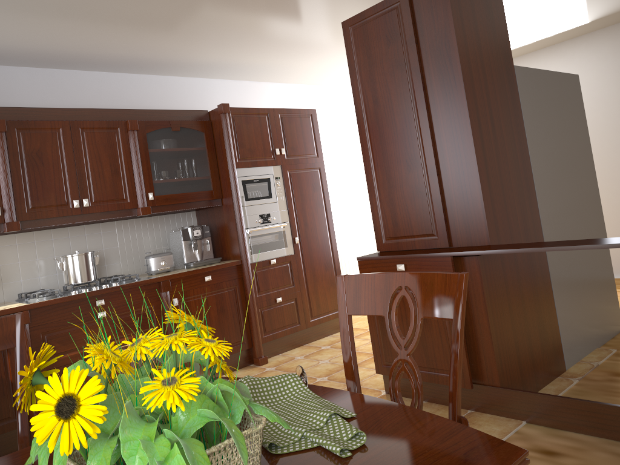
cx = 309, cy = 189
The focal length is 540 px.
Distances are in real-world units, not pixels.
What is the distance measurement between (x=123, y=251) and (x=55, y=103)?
4.01ft

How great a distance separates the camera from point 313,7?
11.7 ft

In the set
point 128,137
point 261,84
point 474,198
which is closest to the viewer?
point 474,198

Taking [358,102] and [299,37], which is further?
[299,37]

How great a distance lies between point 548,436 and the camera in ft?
7.52

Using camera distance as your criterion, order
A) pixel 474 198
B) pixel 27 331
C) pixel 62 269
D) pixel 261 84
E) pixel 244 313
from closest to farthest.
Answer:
pixel 474 198
pixel 27 331
pixel 62 269
pixel 244 313
pixel 261 84

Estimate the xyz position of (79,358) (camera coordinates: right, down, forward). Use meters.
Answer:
(-1.42, 1.04, 3.30)

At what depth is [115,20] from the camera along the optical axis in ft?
10.8

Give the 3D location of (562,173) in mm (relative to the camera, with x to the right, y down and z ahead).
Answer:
(1555, -100, 3301)

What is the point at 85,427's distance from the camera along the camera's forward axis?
541 mm

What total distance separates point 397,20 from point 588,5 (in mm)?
2449

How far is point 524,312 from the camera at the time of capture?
2.77 metres

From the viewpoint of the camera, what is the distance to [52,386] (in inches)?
22.2

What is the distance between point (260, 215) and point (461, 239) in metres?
1.98

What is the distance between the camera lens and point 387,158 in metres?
3.06

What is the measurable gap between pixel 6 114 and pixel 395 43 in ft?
7.93

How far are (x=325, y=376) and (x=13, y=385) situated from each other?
1.87 metres

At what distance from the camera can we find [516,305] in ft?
8.96

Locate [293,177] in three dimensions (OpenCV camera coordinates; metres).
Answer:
(-0.14, -0.10, 4.64)

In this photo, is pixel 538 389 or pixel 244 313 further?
pixel 244 313

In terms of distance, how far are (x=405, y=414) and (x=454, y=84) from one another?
2163 mm

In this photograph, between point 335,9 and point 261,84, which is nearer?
point 335,9

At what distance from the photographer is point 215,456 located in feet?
2.04
